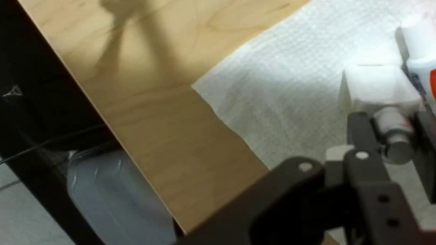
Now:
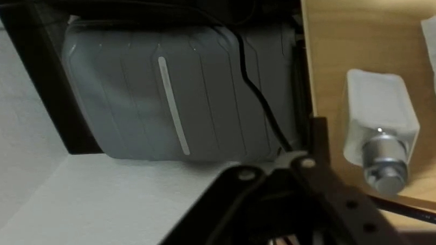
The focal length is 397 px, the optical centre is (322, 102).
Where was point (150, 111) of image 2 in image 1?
[157, 217]
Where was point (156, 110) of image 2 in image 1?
[162, 214]
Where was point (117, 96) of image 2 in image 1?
[124, 211]
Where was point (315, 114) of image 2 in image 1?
[157, 192]
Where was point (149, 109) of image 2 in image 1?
[155, 215]
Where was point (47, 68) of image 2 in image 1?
[65, 204]
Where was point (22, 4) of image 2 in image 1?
[31, 154]
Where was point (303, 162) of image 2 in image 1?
on the gripper
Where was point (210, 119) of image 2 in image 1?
hidden
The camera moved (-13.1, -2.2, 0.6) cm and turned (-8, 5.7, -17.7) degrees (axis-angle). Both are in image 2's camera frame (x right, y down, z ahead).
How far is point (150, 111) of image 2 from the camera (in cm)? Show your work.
In image 1: (157, 217)
Lens distortion: small
Corrected for the turn = (157, 217) rotated by (8, -5.7, 17.7) degrees = (93, 101)
Parallax in x = 93 − 150 = -57 px
Pixels from centre = 93 − 322 = -229 px
Depth = (focal length × move right − pixels from centre × move ahead) ÷ parallax = (397 × (-13.1) − (-229) × 0.6) ÷ (-57) = (-5200.7 − (-137.4)) ÷ (-57) = -5063.3 ÷ (-57) = 88.8 cm
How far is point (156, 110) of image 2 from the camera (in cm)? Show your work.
In image 1: (162, 214)
Lens distortion: small
Corrected for the turn = (162, 214) rotated by (8, -5.7, 17.7) degrees = (99, 100)
Parallax in x = 99 − 156 = -57 px
Pixels from centre = 99 − 322 = -223 px
Depth = (focal length × move right − pixels from centre × move ahead) ÷ parallax = (397 × (-13.1) − (-223) × 0.6) ÷ (-57) = (-5200.7 − (-133.8)) ÷ (-57) = -5066.9 ÷ (-57) = 88.9 cm
